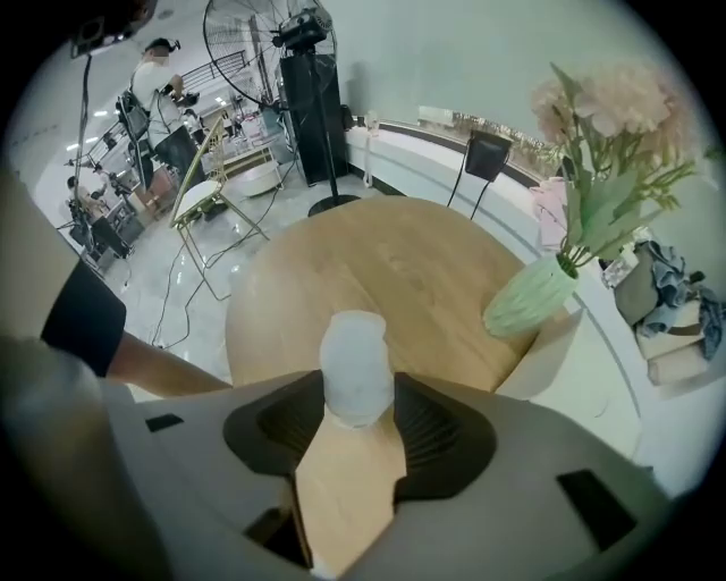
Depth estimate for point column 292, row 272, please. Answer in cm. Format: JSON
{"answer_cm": 26.6}
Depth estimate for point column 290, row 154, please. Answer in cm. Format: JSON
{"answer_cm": 177.2}
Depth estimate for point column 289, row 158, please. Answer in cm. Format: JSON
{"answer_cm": 181.1}
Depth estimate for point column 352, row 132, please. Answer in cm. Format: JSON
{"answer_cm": 107.8}
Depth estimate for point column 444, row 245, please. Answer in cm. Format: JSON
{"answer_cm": 28.1}
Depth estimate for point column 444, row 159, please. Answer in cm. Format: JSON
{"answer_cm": 68.3}
